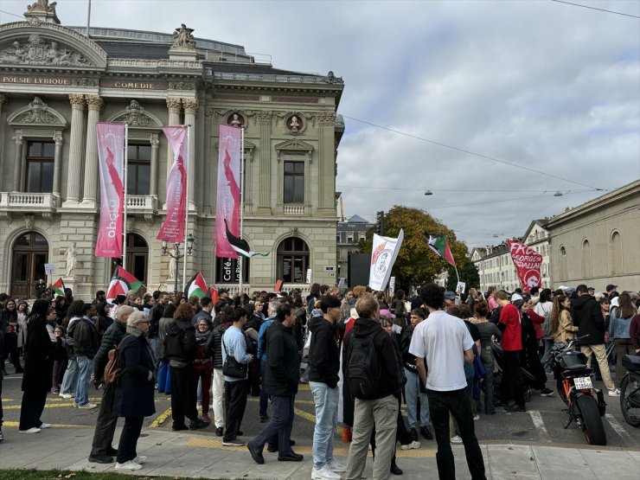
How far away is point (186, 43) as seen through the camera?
33.0m

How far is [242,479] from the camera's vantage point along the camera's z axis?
5969 millimetres

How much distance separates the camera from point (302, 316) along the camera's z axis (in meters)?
12.9

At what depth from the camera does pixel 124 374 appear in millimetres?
6508

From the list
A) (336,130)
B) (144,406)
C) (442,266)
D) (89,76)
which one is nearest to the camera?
(144,406)

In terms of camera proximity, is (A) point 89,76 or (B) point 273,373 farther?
(A) point 89,76

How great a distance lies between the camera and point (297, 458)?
6.77 meters

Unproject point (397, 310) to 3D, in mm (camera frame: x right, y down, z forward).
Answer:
(1546, 1417, 10414)

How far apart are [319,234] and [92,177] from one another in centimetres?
1440

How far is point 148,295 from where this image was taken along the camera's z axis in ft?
51.6

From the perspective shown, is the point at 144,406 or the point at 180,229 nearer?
the point at 144,406

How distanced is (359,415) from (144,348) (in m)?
2.94

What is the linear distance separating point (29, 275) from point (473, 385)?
3025 cm

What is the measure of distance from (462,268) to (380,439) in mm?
66045

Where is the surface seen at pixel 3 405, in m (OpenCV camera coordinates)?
(-6.31, 3.30, 10.41)

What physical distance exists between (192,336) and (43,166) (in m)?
29.8

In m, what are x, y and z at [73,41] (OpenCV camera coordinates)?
(-14.90, -11.99, 31.56)

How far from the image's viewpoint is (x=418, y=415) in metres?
8.42

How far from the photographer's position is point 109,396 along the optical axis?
6742 mm

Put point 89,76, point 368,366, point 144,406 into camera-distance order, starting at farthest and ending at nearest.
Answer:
point 89,76 > point 144,406 > point 368,366

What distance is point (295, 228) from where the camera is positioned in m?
34.2

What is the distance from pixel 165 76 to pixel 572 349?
29644mm

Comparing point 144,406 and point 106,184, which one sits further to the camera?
point 106,184
